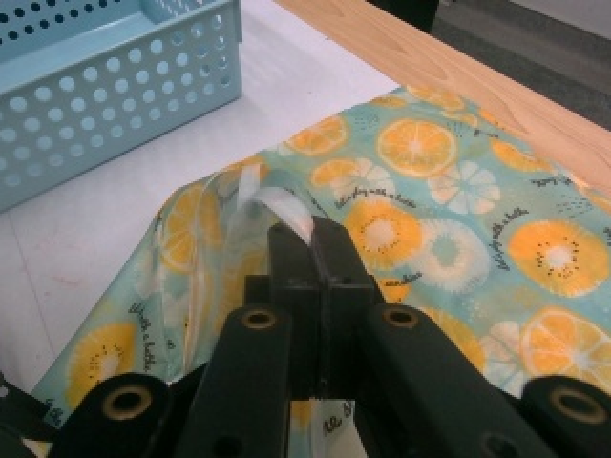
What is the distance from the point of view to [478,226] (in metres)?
0.25

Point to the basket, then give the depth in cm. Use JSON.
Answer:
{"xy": [54, 105], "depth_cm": 23.5}

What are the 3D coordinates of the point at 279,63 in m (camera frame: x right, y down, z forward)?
(-0.023, -0.143, 0.358)

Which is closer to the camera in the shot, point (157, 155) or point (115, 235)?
point (115, 235)

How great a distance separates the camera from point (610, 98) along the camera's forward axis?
1.30 metres

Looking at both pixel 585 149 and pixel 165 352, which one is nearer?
pixel 165 352

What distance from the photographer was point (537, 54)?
142.9cm

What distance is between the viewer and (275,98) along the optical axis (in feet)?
1.09

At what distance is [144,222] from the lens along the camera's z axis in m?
0.26

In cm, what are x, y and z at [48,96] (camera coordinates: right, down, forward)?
(-15.1, -7.8, 22.9)

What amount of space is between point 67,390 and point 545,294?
0.808 feet

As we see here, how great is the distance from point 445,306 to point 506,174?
0.10m

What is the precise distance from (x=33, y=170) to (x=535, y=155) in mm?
328

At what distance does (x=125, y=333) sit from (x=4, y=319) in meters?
0.08

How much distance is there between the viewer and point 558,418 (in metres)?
0.06

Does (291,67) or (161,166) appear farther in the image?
(291,67)

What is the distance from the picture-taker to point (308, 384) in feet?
0.27

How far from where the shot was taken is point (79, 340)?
7.96 inches
